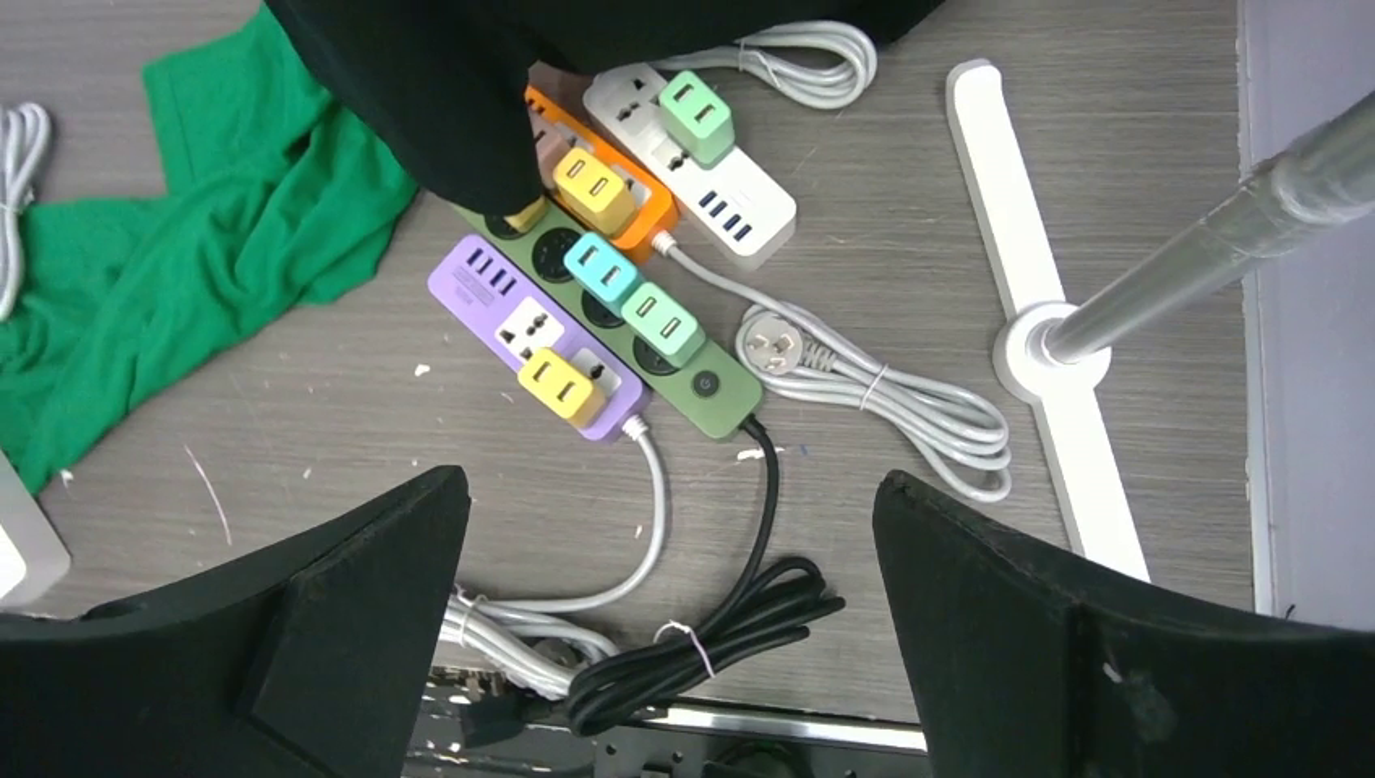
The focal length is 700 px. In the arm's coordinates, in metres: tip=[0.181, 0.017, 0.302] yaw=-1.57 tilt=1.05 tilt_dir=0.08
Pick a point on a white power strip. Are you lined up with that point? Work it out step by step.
White power strip: at (736, 203)
Going straight down, the gripper lands at: (737, 506)
Error right in the image ~ 0.004 m
Error up in the image ~ 0.182 m
Image right, in the arm's axes = (cos(yaw), sin(yaw)) = (cos(-1.57), sin(-1.57)) = (0.001, -1.000)
Image up, in the arm's axes = (-sin(yaw), cos(yaw)) = (1.000, 0.001)
Move = error right * image right + error up * image up = 0.004 * (0.001, -1.000) + 0.182 * (1.000, 0.001) = (0.182, -0.004) m
New position = tip + move = (0.181, 0.017) + (0.182, -0.004) = (0.363, 0.013) m
Distance to move = sqrt(0.182**2 + (-0.004)**2) = 0.182 m
Lined up (within 0.02 m)? 0.182 >= 0.02, so no
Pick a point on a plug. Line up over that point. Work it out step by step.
Plug: at (694, 112)
Going straight down, the gripper lands at: (737, 506)
Error right in the image ~ -0.016 m
Error up in the image ~ 0.217 m
Image right, in the arm's axes = (cos(yaw), sin(yaw)) = (cos(-1.57), sin(-1.57)) = (0.001, -1.000)
Image up, in the arm's axes = (-sin(yaw), cos(yaw)) = (1.000, 0.001)
Move = error right * image right + error up * image up = -0.016 * (0.001, -1.000) + 0.217 * (1.000, 0.001) = (0.217, 0.016) m
New position = tip + move = (0.181, 0.017) + (0.217, 0.016) = (0.398, 0.033) m
Distance to move = sqrt(0.217**2 + 0.016**2) = 0.218 m
Lined up already (within 0.02 m)? 0.218 >= 0.02, so no
